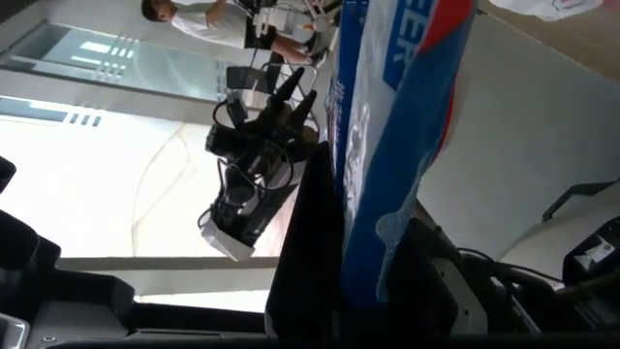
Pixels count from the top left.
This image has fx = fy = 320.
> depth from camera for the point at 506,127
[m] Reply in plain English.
It's 1.34 metres away.
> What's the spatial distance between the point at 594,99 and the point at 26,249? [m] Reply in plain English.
Estimated: 1.44 metres.
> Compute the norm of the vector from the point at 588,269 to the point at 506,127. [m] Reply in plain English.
Approximately 0.62 metres.
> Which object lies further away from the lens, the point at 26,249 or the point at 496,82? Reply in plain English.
The point at 496,82 sits farther back.
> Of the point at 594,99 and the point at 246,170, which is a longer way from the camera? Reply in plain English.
The point at 594,99.
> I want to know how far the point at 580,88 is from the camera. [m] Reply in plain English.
Roughly 1.08 metres.
